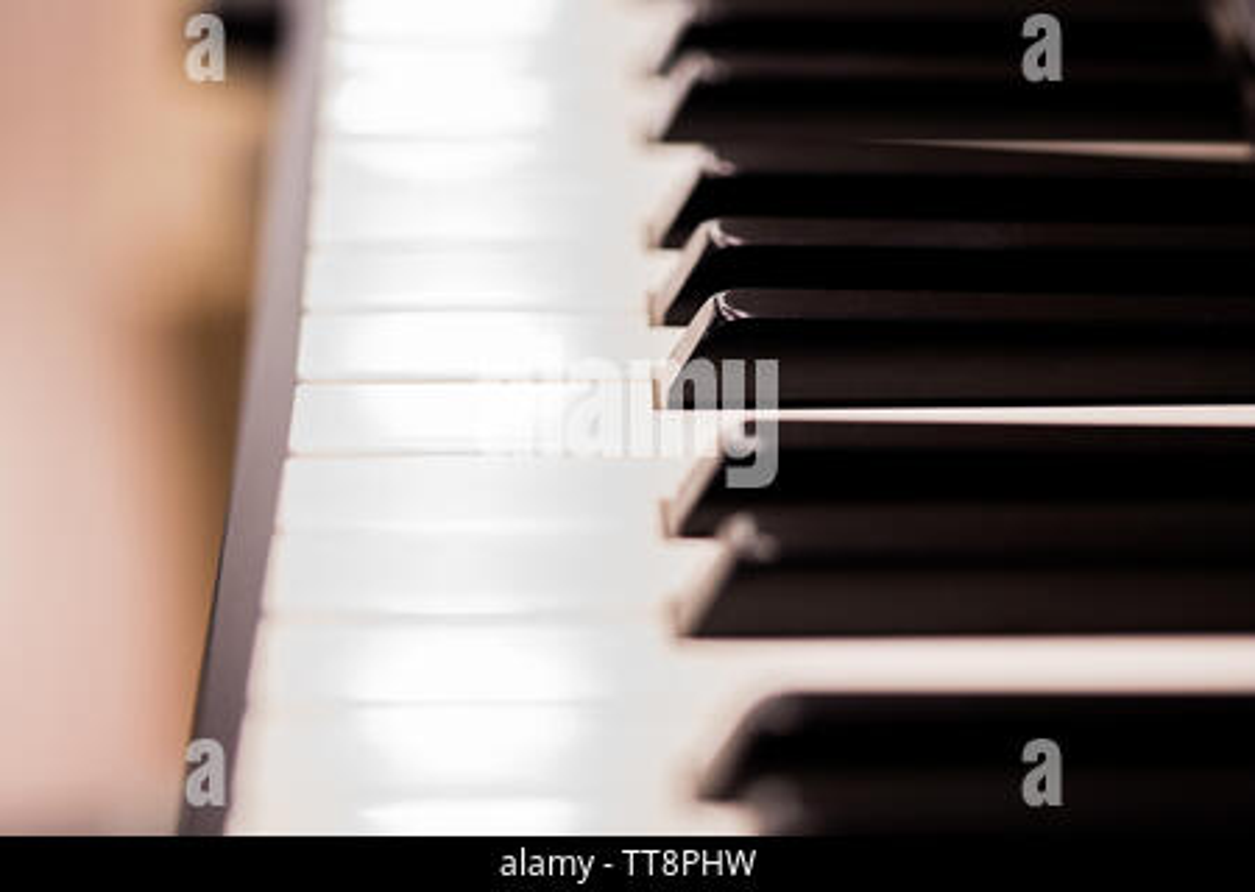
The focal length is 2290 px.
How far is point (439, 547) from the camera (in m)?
0.264
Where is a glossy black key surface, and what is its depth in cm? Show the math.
Location: (946, 98)
Edge pixels: (673, 98), (1248, 110)
Span in pixels = √((1248 - 673)² + (110 - 98)²) = 575 px
Actual span ≈ 8.4 cm
Depth = focal length × actual span / span in pixels = 2290 × 8.4 / 575 = 33.5 cm
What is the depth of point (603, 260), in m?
0.305
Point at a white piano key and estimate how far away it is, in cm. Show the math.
Location: (492, 815)
Edge pixels: (235, 815), (748, 815)
Span in pixels = 748 - 235 = 513 px
Actual span ≈ 5.4 cm
Depth = focal length × actual span / span in pixels = 2290 × 5.4 / 513 = 24.1 cm
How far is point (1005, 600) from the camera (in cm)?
25.2
